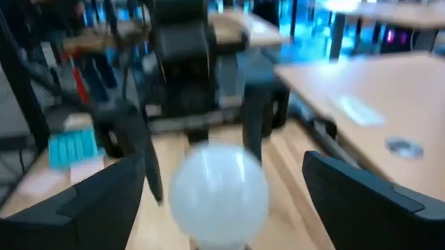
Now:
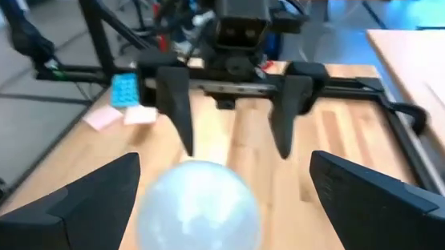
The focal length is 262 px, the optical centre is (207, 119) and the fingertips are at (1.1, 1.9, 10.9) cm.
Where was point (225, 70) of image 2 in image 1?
[182, 106]
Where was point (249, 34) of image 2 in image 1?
[195, 68]
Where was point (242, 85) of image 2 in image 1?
[205, 114]
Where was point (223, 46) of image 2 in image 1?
[173, 84]
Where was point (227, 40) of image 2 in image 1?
[174, 78]
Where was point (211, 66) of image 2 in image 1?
[168, 103]
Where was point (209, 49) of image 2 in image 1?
[161, 89]
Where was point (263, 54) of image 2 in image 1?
[214, 82]
